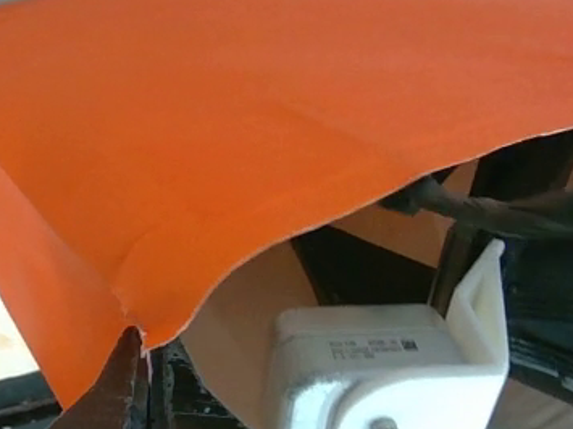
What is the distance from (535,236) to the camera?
207 mm

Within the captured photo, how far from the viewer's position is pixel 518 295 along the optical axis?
0.690 feet

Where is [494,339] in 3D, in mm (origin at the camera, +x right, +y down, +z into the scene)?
(50, 31, 182)

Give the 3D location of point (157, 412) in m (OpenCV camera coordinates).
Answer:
(-0.018, 0.028, 0.095)

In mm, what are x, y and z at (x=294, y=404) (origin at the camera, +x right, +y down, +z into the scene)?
(1, 42, 156)

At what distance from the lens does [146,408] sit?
0.10 meters

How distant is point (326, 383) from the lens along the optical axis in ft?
0.52

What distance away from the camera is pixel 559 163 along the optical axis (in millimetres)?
237

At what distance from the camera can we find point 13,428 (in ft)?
1.32

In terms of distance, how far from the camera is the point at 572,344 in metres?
0.21

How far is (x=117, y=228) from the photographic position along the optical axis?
138mm

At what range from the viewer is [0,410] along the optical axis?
39.9cm
